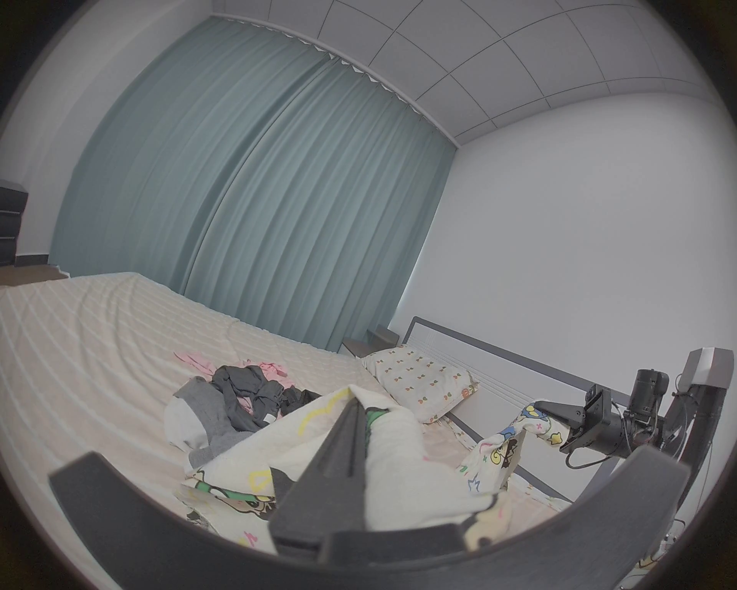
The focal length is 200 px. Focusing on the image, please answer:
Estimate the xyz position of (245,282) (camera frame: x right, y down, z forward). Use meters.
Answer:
(-0.866, -0.086, 1.277)

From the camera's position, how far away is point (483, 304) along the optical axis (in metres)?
1.077

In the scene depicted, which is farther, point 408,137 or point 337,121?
point 408,137

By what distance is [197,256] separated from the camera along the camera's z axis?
1089 millimetres

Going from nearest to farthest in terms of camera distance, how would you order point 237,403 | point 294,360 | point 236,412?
point 236,412
point 237,403
point 294,360

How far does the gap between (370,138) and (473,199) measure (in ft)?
3.423

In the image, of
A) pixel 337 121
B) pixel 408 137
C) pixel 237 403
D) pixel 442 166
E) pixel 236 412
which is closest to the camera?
pixel 236 412

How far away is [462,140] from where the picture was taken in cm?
179.7

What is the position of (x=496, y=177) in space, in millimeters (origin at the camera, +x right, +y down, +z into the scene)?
(1048, -953, 1300)

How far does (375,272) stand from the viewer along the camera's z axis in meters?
1.722

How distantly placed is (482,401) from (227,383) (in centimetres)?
105.2

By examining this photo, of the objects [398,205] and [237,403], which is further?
[398,205]

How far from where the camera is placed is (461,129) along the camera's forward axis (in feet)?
5.440

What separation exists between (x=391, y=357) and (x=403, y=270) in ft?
2.870

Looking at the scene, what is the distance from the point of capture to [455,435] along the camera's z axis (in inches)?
29.32

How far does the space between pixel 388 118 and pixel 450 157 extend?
0.834 metres

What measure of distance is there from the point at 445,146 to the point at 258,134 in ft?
6.319

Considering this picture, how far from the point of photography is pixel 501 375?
80.1cm

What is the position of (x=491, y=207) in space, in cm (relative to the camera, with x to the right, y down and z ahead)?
(92.3, -64.9, 126.7)

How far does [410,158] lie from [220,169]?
164.2cm

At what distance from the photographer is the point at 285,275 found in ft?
4.595

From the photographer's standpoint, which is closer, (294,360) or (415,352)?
(294,360)

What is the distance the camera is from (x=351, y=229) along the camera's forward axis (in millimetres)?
1560
